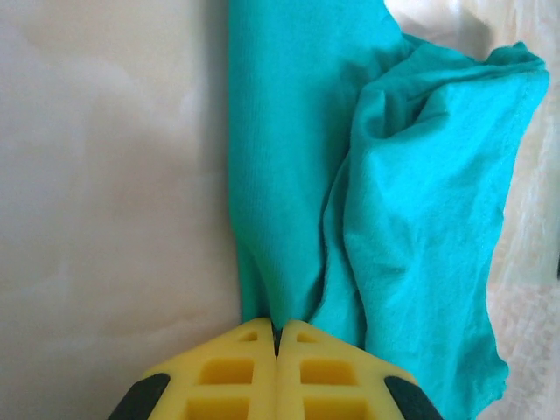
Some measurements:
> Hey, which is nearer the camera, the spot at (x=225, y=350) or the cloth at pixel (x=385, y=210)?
the spot at (x=225, y=350)
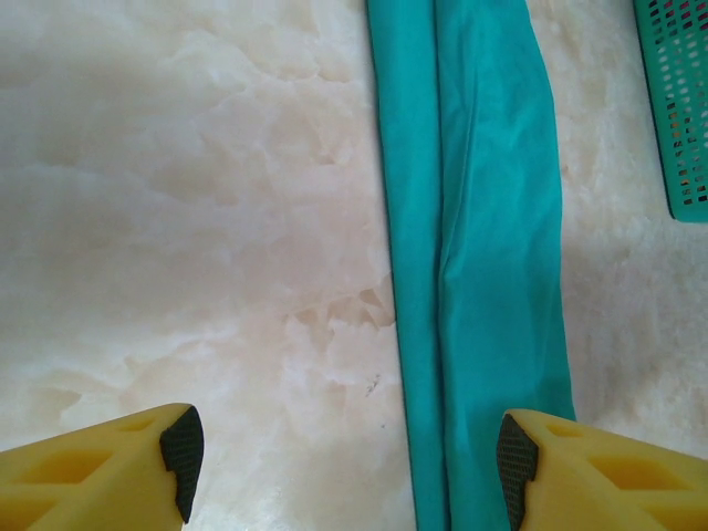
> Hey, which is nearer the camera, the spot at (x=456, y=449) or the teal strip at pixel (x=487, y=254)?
the spot at (x=456, y=449)
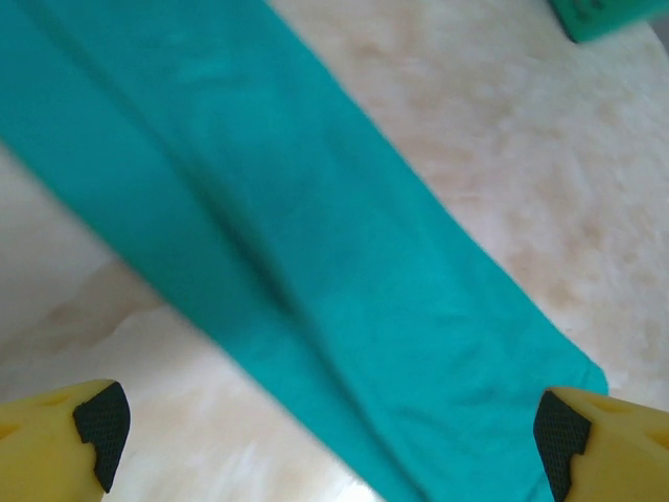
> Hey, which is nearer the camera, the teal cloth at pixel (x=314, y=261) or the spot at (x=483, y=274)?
the teal cloth at pixel (x=314, y=261)
